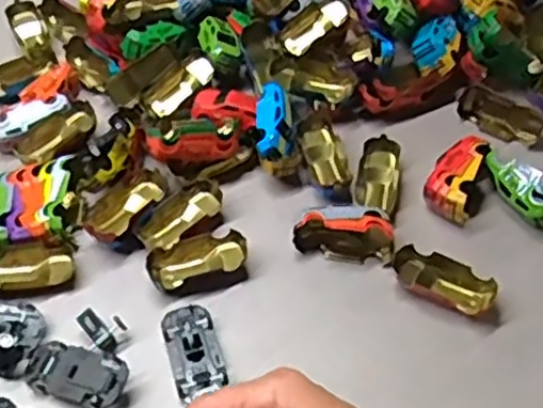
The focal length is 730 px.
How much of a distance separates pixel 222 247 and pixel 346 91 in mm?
166

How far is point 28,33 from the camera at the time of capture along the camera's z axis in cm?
64.8

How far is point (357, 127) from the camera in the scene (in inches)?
22.04

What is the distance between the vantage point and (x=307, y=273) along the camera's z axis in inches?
19.05

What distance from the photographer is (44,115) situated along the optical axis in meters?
0.551

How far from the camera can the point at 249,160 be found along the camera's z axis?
0.537 metres

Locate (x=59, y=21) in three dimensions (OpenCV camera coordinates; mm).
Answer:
(-188, -161, 648)

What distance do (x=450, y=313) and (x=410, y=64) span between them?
0.220m

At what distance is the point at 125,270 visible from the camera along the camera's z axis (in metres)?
0.488

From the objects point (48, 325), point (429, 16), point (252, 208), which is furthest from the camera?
point (429, 16)

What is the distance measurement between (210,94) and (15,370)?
0.241m

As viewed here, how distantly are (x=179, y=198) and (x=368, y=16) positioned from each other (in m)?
0.236

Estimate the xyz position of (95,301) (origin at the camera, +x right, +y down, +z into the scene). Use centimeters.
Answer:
(-11.4, 6.3, 47.2)

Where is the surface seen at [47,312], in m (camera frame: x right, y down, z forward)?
(-0.143, 0.069, 0.466)

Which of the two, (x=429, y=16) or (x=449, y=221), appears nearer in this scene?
(x=449, y=221)

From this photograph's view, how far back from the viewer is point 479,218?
1.654 ft

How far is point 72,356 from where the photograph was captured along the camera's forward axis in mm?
432

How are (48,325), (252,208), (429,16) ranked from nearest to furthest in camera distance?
(48,325) < (252,208) < (429,16)

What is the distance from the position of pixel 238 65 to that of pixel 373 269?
0.691 feet

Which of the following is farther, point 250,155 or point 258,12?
point 258,12

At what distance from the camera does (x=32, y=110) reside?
0.549 metres

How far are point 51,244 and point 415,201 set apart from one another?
25.0 cm
